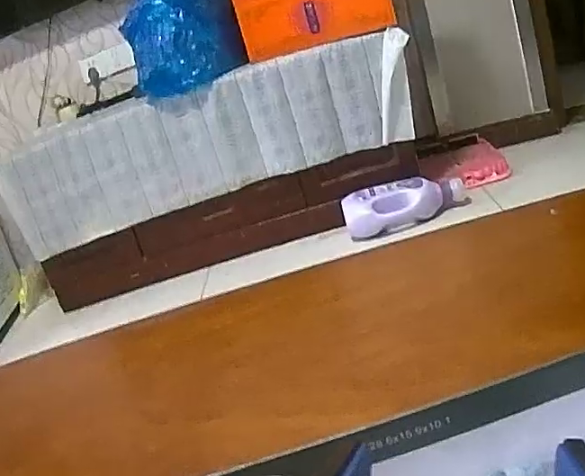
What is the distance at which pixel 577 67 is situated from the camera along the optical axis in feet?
10.527

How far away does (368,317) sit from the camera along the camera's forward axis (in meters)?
0.389

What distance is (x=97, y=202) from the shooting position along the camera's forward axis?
6.468ft

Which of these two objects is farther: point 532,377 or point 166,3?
point 166,3

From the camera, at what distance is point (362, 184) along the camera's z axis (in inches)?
76.18

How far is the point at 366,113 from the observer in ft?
6.062

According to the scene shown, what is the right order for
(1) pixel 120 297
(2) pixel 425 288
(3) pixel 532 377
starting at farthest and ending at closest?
(1) pixel 120 297 > (2) pixel 425 288 > (3) pixel 532 377

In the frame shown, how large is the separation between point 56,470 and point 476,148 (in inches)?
77.53

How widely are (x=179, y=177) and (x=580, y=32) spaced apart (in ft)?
8.432

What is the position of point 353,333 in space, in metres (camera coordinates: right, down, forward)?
(0.034, 0.054, 0.376)

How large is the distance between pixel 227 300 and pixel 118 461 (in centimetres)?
17.0

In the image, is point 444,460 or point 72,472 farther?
point 72,472

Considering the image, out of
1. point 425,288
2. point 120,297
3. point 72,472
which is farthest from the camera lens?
point 120,297

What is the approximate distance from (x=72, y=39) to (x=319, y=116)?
1032 millimetres

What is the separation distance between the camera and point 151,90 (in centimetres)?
185.9

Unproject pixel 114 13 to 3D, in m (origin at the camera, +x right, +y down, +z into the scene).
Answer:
(-0.653, -0.783, 2.218)

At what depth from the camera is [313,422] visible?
0.311 metres

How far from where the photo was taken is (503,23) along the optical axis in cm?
214.9

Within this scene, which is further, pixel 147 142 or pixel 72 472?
pixel 147 142

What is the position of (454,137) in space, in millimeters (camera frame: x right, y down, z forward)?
(555, -356, 2273)

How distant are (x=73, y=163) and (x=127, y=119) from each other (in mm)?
218

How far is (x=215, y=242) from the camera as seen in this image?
201.6 centimetres

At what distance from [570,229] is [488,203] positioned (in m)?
1.425
